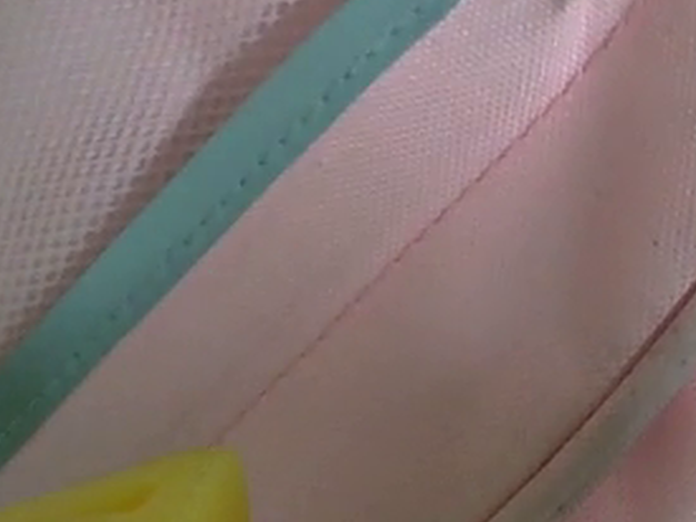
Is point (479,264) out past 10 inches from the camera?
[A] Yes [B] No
[B]
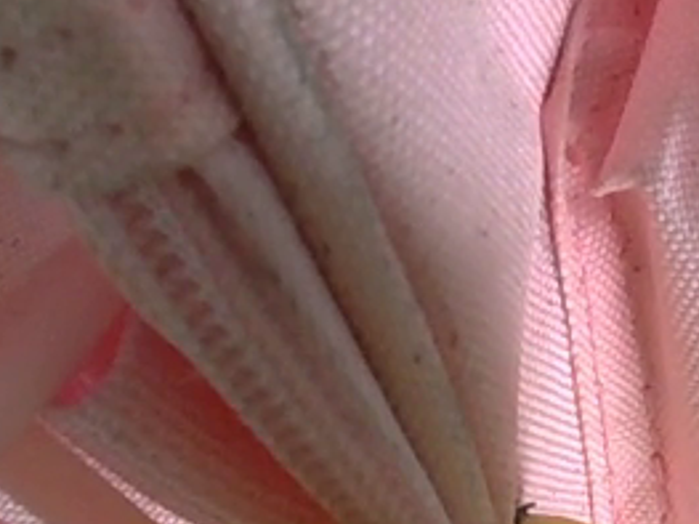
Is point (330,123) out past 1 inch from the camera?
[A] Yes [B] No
[A]
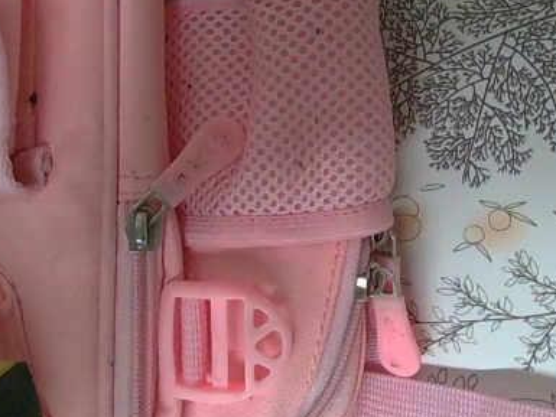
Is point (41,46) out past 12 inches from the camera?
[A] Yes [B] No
[B]
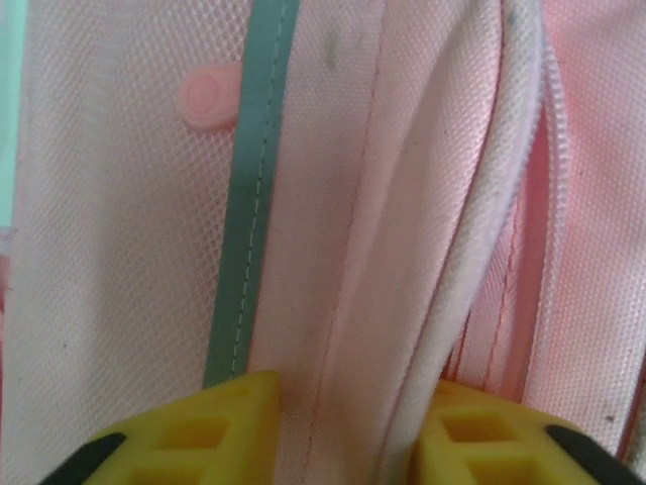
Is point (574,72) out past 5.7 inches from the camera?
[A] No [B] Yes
[A]
